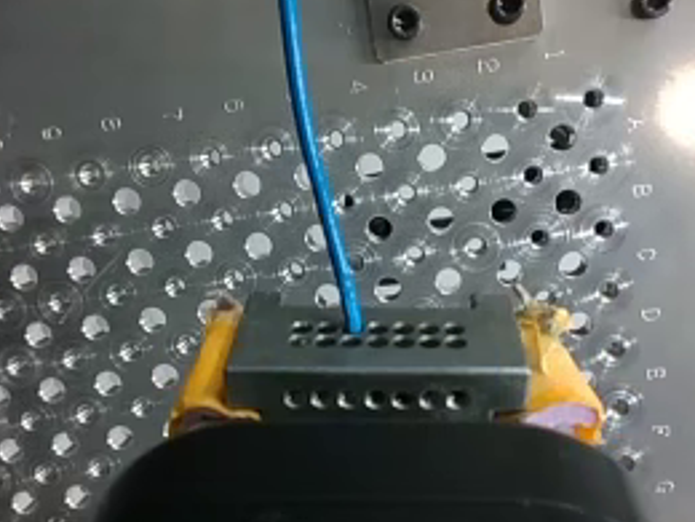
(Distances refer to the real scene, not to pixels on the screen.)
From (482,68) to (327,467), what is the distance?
7.30 inches

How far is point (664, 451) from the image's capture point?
26.3cm

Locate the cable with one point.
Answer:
(311,132)

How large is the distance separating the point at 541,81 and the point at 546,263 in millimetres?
56

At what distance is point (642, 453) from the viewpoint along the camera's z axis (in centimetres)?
26.3

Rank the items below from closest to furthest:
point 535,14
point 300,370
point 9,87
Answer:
point 300,370
point 535,14
point 9,87

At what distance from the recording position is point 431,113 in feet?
0.817

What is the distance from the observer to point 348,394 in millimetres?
120

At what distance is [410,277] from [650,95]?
92 millimetres

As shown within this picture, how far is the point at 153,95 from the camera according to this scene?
0.257 meters

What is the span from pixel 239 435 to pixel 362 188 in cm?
17.3

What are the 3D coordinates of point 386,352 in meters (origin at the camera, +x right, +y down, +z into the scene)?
(0.006, 0.014, 0.122)

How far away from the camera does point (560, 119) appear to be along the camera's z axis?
24.5 cm

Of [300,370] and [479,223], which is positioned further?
[479,223]

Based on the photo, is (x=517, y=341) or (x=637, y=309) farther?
(x=637, y=309)

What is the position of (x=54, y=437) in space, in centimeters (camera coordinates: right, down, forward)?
(-10.3, 6.2, 28.4)

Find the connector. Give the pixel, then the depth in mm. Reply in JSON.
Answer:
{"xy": [372, 360], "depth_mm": 120}

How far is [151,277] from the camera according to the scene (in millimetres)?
269

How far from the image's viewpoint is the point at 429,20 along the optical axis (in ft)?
0.784
